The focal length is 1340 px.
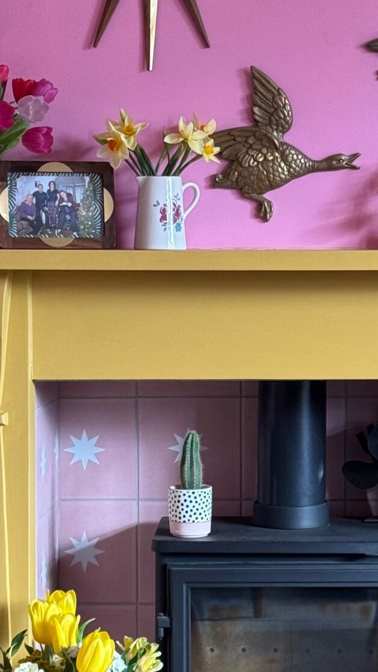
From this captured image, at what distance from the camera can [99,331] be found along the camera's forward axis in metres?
2.50

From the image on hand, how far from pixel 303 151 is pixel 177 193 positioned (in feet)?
0.86

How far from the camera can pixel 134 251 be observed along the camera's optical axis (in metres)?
2.41

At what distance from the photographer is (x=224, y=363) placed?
2490 millimetres

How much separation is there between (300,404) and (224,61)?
2.20ft

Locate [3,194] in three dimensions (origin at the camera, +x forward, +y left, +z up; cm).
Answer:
(248, 34, 26)

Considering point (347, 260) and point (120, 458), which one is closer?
point (347, 260)

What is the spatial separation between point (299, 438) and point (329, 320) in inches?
10.2

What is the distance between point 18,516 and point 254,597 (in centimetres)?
48

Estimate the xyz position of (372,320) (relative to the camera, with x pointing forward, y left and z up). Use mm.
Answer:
(2466, -340, 28)

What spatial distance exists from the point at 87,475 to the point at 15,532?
33 cm

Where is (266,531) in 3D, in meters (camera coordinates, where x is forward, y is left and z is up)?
(2.60, -0.15, -0.38)

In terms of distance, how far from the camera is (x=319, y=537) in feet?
8.32

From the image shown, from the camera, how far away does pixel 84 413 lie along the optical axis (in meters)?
2.81

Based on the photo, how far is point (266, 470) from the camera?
103 inches

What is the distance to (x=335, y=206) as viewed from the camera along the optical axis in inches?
99.7

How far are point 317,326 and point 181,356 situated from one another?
0.26 m

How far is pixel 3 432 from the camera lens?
2.50 metres

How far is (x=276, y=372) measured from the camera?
2.49 metres
